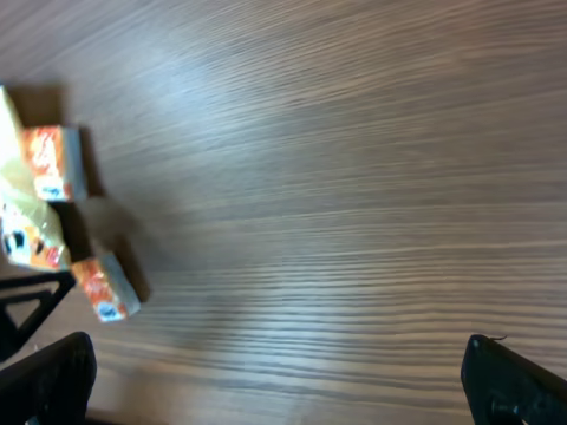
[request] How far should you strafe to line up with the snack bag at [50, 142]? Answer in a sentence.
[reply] The side-to-side move that centers the gripper on the snack bag at [50, 142] is 22.4 cm to the left.
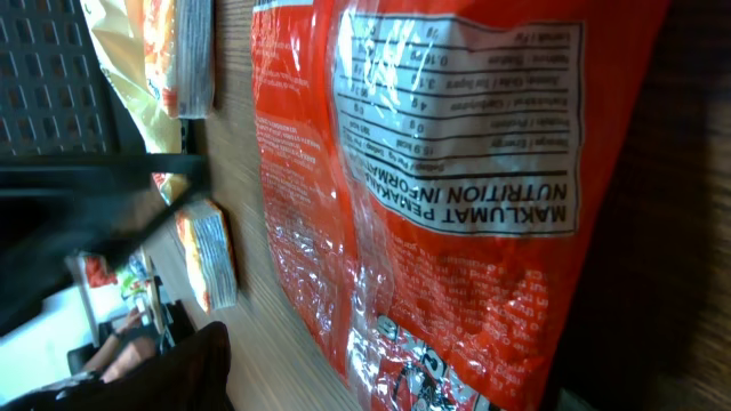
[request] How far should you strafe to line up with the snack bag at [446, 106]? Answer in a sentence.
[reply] The side-to-side move that centers the gripper on the snack bag at [446, 106] is 1.3 cm to the right.
